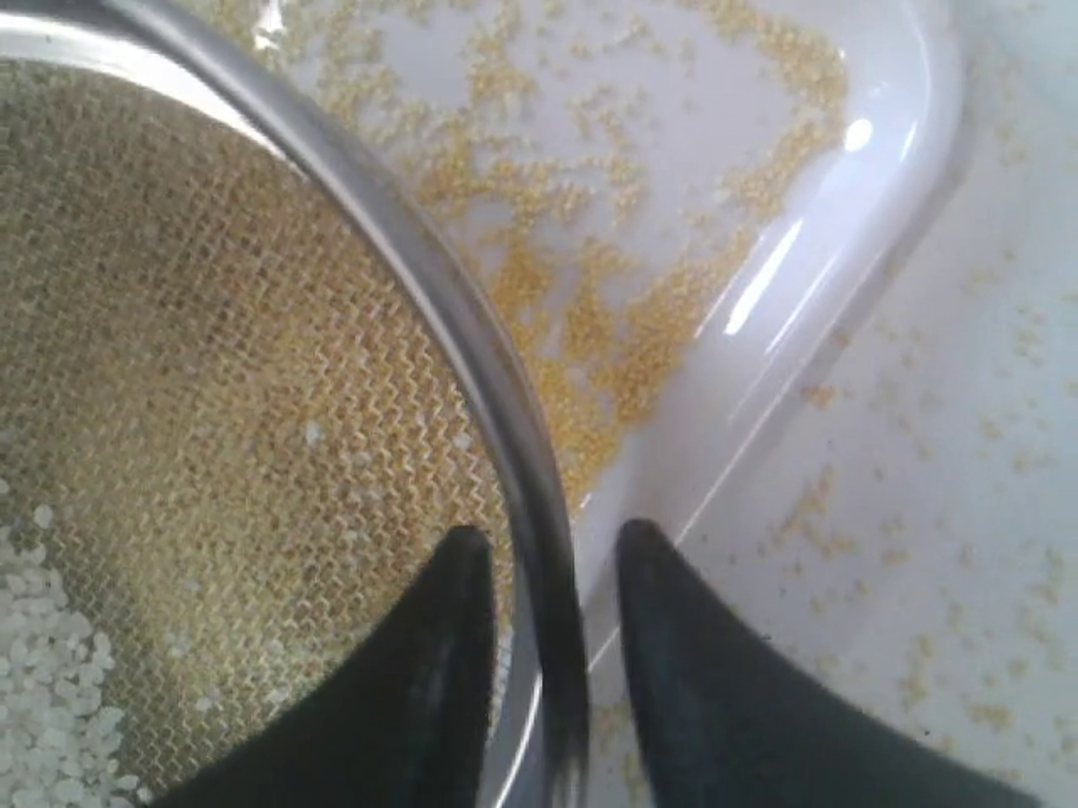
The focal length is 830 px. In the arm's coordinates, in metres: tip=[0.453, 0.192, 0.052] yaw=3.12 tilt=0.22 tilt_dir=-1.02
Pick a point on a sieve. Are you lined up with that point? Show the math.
Sieve: at (421, 255)
Spot straight below the gripper: (563, 528)
Error right in the picture ≈ -0.024 m
Error up in the picture ≈ 0.048 m
Picture right, in the arm's axes = (cos(yaw), sin(yaw)) = (cos(3.12), sin(3.12)) = (-1.000, 0.022)
Picture up, in the arm's axes = (-sin(yaw), cos(yaw)) = (-0.022, -1.000)
Move = error right × picture right + error up × picture up = -0.024 × (-1.000, 0.022) + 0.048 × (-0.022, -1.000) = (0.023, -0.049) m
Goal = tip + move = (0.453, 0.192) + (0.023, -0.049) = (0.476, 0.143) m
Distance to move = √(0.023² + (-0.049)²) = 0.054 m
Lined up (within 0.02 m)? 0.054 ≥ 0.02, so no
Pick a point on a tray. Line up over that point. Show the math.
Tray: at (841, 219)
Spot straight below the gripper: (563, 528)
Error right in the picture ≈ 0.044 m
Error up in the picture ≈ 0.056 m
Picture right, in the arm's axes = (cos(yaw), sin(yaw)) = (cos(3.12), sin(3.12)) = (-1.000, 0.022)
Picture up, in the arm's axes = (-sin(yaw), cos(yaw)) = (-0.022, -1.000)
Move = error right × picture right + error up × picture up = 0.044 × (-1.000, 0.022) + 0.056 × (-0.022, -1.000) = (-0.045, -0.055) m
Goal = tip + move = (0.453, 0.192) + (-0.045, -0.055) = (0.408, 0.137) m
Distance to move = √((-0.045)² + (-0.055)²) = 0.071 m
Lined up before the move (within 0.02 m)? 0.071 ≥ 0.02, so no
